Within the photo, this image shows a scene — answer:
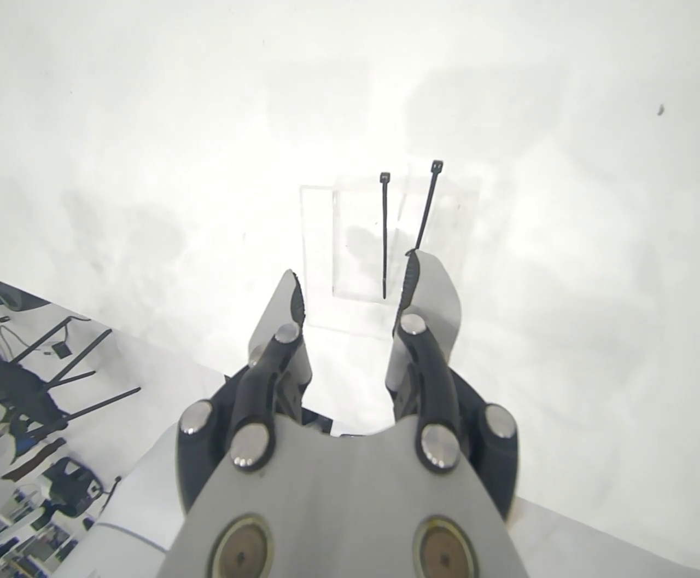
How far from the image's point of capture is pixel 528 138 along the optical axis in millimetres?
134

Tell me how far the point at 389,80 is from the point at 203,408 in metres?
0.177

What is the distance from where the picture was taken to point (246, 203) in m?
0.202

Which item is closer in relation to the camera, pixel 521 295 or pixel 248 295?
pixel 521 295

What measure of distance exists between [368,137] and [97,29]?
223 millimetres

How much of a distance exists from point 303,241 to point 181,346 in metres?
0.236

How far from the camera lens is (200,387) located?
167.3cm

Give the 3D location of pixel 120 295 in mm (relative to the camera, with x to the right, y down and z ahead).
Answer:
(-307, 31, 300)

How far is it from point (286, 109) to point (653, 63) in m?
0.195

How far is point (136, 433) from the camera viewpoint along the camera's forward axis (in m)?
2.324

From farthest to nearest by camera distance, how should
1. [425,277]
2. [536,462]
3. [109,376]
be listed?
[109,376], [536,462], [425,277]

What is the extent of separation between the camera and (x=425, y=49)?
132mm

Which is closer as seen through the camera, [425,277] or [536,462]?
[425,277]

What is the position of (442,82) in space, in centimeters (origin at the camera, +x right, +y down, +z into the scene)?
(4.1, -10.4, 13.6)

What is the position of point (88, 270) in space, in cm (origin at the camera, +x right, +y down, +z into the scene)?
(-34.4, 0.0, 29.8)

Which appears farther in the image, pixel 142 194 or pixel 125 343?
pixel 125 343

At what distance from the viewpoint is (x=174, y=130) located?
0.635ft

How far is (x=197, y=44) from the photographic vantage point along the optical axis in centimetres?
16.3

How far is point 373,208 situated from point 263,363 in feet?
0.415

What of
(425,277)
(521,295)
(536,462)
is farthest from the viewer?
(536,462)

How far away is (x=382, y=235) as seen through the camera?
0.588ft

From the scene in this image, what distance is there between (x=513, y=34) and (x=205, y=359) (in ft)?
1.283

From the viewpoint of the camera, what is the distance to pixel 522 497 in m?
0.217
